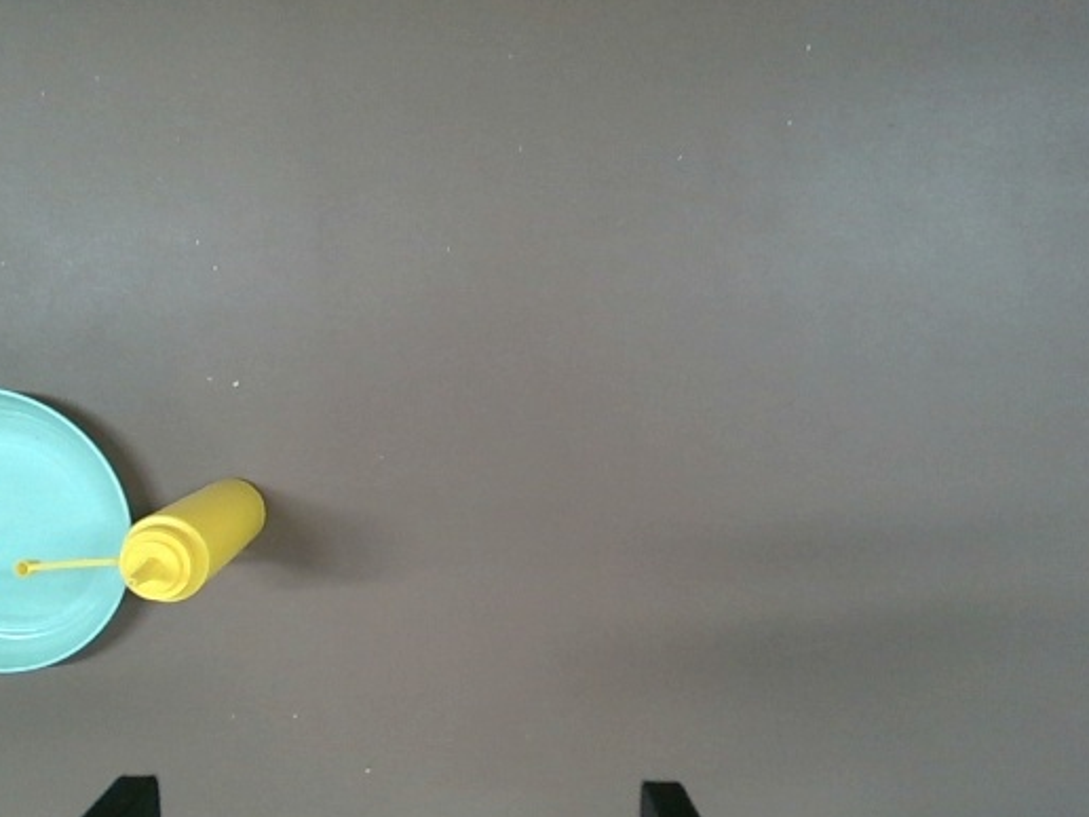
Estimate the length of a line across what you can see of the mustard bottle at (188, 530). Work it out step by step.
True span ≈ 4.7 cm
Opposite edges: (174, 502), (212, 575)
Span in pixels = √((212 − 174)² + (575 − 502)²) = 82 px
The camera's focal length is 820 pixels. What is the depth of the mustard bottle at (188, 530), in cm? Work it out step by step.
Depth = focal length × true span / span in pixels = 820 × 4.7 / 82 = 47.0 cm
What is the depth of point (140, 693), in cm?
59.6
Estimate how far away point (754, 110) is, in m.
0.52
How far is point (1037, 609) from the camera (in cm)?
57.4
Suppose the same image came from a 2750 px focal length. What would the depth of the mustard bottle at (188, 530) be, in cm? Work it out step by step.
Depth = focal length × true span / span in pixels = 2750 × 4.7 / 82 = 157.6 cm
